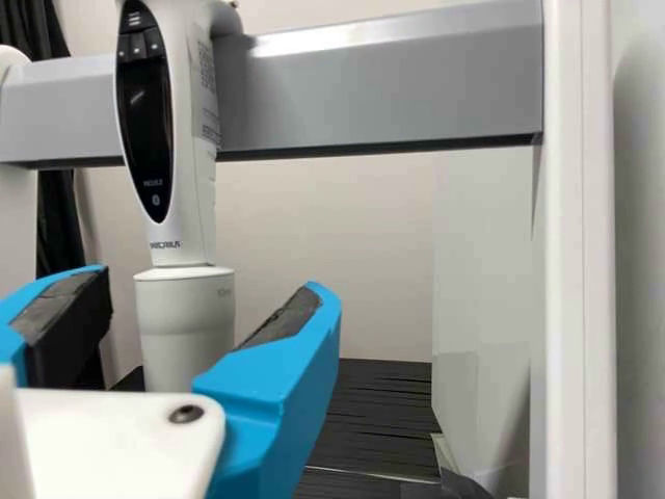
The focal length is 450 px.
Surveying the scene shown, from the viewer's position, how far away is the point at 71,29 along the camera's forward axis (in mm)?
827

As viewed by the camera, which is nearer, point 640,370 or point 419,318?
point 640,370

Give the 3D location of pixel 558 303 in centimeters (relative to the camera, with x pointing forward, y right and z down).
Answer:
(14.6, 7.2, 1.7)

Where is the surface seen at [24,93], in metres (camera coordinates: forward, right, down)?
(0.221, -0.148, -0.076)

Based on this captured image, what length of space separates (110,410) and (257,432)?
0.020m

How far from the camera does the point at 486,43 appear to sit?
16.1 centimetres

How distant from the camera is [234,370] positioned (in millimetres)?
78

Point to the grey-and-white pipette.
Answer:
(171, 207)

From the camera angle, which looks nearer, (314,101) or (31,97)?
(314,101)

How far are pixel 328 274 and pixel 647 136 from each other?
1.965ft

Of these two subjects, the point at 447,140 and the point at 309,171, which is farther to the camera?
the point at 309,171

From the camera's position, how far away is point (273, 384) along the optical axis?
0.074 metres

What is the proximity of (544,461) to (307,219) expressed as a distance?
60.8 centimetres

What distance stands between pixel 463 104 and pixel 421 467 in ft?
1.418

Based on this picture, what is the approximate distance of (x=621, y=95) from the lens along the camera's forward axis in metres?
0.173

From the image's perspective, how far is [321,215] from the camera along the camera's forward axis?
28.62 inches

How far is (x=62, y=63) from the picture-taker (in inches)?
8.56

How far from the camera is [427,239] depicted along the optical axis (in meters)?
0.688
